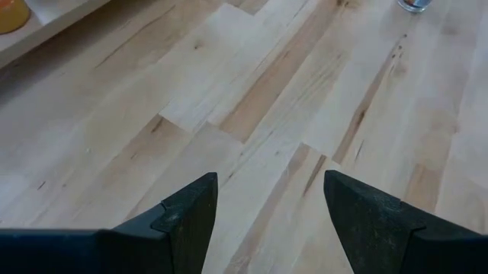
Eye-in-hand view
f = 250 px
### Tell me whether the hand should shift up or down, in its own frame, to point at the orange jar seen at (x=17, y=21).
Up.

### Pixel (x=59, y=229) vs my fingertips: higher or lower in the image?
Lower.

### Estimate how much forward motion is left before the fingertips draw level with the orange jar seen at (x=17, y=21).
5 in.

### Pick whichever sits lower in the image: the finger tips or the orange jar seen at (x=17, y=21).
The finger tips.

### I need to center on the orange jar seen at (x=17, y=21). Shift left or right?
Left.

